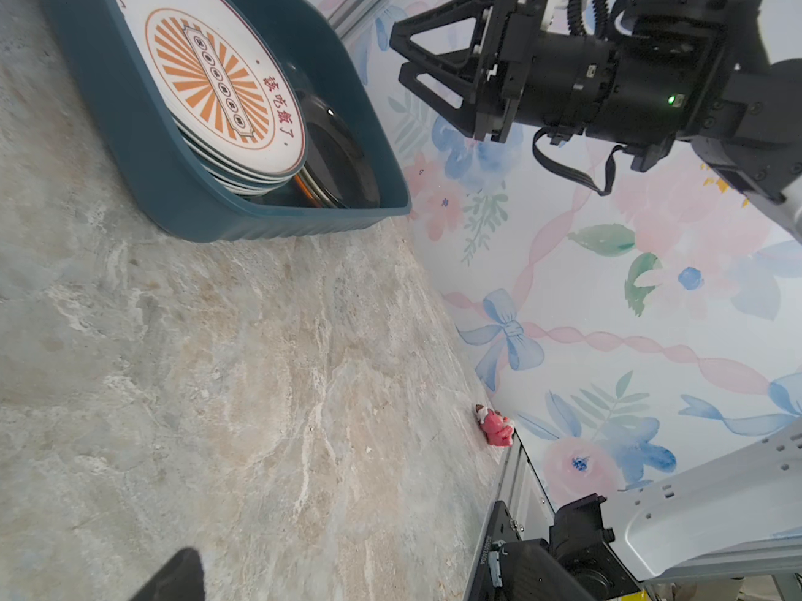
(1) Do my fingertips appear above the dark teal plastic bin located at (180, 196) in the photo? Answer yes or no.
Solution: No
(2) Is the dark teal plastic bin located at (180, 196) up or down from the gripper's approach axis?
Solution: Up
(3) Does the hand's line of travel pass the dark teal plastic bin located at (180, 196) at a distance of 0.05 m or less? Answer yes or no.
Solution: No
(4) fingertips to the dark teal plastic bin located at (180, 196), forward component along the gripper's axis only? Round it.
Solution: 0.19 m
